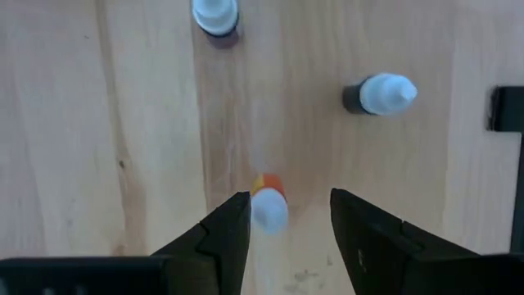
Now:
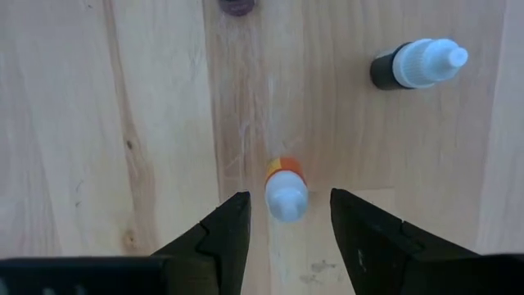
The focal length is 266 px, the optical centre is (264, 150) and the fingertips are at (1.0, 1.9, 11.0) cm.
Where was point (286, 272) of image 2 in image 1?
[271, 282]
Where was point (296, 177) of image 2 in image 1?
[277, 193]
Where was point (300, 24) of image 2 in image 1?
[279, 56]
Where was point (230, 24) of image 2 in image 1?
[217, 55]
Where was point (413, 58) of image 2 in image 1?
[375, 90]
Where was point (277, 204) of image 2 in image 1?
[261, 217]
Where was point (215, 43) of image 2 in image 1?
[203, 71]
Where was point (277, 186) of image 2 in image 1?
[261, 201]
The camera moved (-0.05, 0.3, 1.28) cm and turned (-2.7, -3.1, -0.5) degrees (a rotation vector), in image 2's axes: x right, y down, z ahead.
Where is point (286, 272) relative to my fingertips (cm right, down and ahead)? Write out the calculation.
In image 1: (271, 282)
Lens distortion: small
With the camera's turn undone = (271, 282) rotated by (2.7, 3.1, 0.5) degrees = (284, 267)
Shift in y = 267 − 272 = -5 px, too small to triangulate
Depth ≈ 15.3 cm
Right of the camera = (x − centre x) × depth / focal length = (286 − 264) × 15.3 / 266 = 1.3 cm
Down from the camera = (y − centre y) × depth / focal length = (272 − 150) × 15.3 / 266 = 7.0 cm
From the fingertips = (right, down, depth) − fingertips = (1.3, 7.0, 15.3) − (1.0, 1.9, 11.0) = (0.3, 5.1, 4.3) cm
Between the fingers? no
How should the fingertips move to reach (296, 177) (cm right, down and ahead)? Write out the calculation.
In image 1: (277, 193)
Lens distortion: small
With the camera's turn undone = (277, 193) rotated by (2.7, 3.1, 0.5) degrees = (291, 181)
Shift in x = 291 − 296 = -5 px, too small to triangulate
Depth ≈ 10.9 cm
Right of the camera = (x − centre x) × depth / focal length = (296 − 264) × 10.9 / 266 = 1.3 cm
Down from the camera = (y − centre y) × depth / focal length = (177 − 150) × 10.9 / 266 = 1.1 cm
From the fingertips = (right, down, depth) − fingertips = (1.3, 1.1, 10.9) − (1.0, 1.9, 11.0) = (0.3, -0.8, -0.1) cm
Between the fingers? yes
